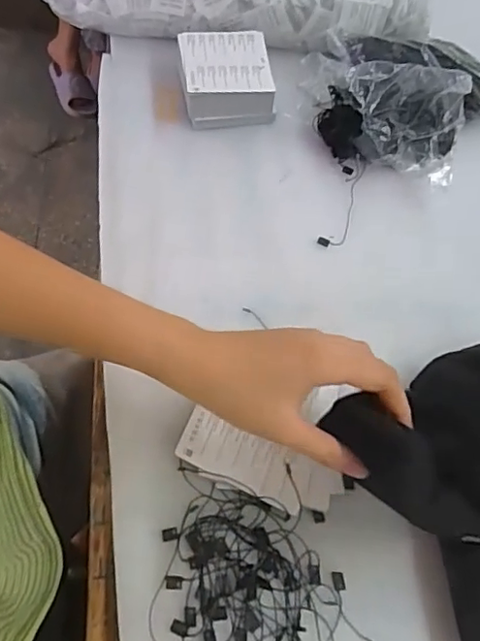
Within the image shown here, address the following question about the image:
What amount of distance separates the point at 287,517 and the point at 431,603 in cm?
10.0

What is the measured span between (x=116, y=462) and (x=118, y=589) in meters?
0.076

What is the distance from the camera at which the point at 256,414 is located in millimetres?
354

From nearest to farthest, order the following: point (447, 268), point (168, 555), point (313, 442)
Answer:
point (313, 442) → point (168, 555) → point (447, 268)

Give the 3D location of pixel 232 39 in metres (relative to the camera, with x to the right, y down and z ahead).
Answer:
(-0.007, -0.309, 0.575)

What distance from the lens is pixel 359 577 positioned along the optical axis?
41.3cm

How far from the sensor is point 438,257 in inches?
20.59

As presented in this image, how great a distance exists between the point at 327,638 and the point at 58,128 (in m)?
1.459

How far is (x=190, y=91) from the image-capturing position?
1.743ft

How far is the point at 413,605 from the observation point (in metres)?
0.413

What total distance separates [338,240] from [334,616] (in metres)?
0.288

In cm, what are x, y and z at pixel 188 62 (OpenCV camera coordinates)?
(-5.3, -27.4, 55.5)

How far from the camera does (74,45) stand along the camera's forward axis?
157.5 cm

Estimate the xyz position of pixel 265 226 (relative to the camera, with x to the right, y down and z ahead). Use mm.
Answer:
(23, -92, 529)

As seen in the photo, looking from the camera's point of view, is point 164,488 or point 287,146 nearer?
point 164,488

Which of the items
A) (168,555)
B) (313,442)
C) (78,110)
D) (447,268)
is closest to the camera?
(313,442)

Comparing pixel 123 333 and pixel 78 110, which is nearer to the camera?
pixel 123 333

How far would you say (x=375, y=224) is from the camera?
53.4cm

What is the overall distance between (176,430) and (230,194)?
23.2 cm

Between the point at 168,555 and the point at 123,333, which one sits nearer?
the point at 123,333

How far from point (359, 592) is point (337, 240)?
273mm

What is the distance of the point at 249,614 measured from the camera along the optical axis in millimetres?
393

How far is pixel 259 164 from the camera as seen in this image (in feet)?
1.817
